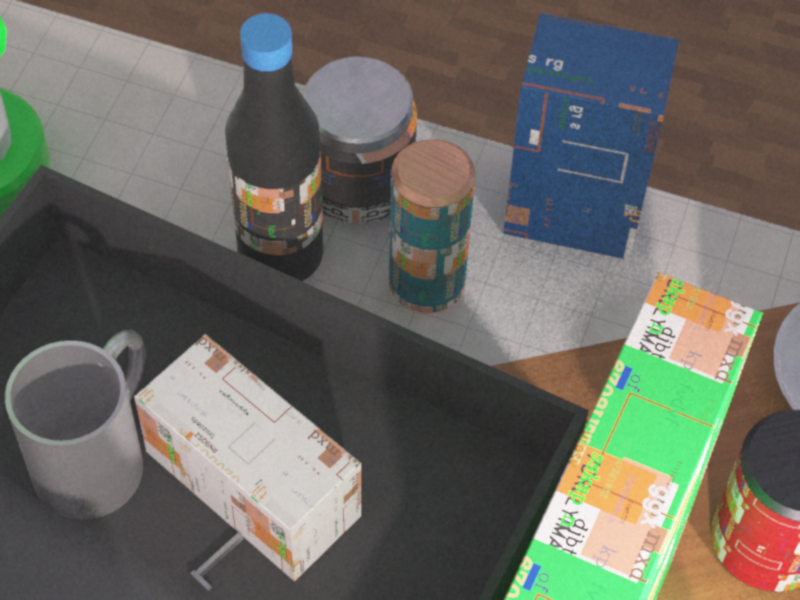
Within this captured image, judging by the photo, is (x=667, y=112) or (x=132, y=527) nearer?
(x=132, y=527)

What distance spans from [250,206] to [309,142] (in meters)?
0.07

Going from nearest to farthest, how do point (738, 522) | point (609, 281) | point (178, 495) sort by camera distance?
point (738, 522), point (178, 495), point (609, 281)

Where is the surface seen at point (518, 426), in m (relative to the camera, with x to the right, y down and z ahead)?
(0.076, 0.081, 1.140)

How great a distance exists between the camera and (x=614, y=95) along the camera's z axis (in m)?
1.11

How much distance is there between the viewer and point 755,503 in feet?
3.39

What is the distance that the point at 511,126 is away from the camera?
86.59 inches

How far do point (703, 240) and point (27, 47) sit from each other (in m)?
0.52

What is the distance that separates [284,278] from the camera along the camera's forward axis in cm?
114.1

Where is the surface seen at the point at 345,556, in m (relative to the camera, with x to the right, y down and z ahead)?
(-0.034, 0.161, 1.116)

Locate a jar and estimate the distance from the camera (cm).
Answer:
(360, 134), 117.7 cm

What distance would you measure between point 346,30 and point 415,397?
1.18m

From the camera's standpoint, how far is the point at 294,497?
3.460 ft

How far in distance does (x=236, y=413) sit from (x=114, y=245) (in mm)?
192

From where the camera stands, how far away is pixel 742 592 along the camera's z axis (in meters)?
1.11

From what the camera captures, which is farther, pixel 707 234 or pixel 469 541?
pixel 707 234

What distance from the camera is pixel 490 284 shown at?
4.038 feet

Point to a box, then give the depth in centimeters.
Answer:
[250, 456], 106.8 centimeters

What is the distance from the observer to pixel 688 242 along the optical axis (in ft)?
4.11
